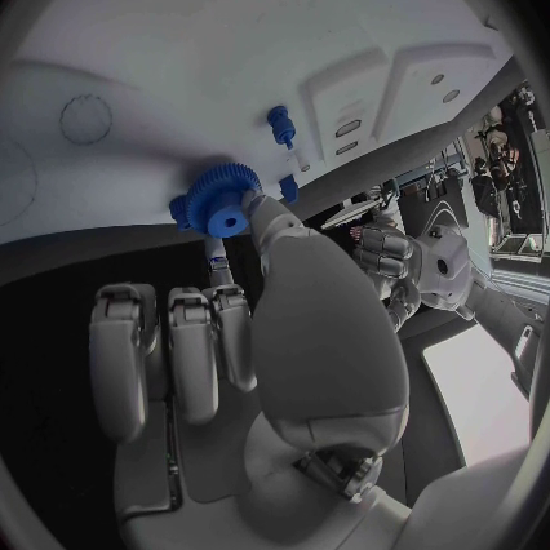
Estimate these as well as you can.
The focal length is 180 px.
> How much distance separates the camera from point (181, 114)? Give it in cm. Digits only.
6.1
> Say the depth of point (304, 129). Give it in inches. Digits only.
4.5
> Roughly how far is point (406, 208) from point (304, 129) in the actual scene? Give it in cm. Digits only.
140.3
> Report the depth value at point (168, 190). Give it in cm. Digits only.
11.1
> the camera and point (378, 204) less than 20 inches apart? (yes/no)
no
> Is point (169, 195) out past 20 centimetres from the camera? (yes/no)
no
